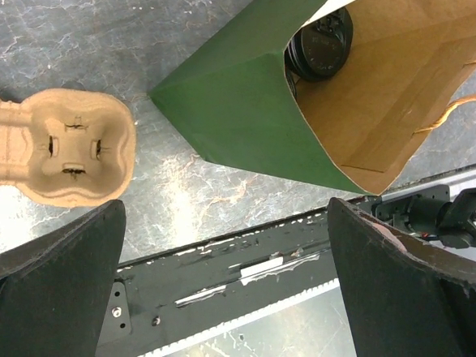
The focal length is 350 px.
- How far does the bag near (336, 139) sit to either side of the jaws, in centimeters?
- right: 9.3 centimeters
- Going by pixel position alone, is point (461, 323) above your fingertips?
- no
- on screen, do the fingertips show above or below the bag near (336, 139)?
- below
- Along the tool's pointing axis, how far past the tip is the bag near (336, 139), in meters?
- around 0.122 meters
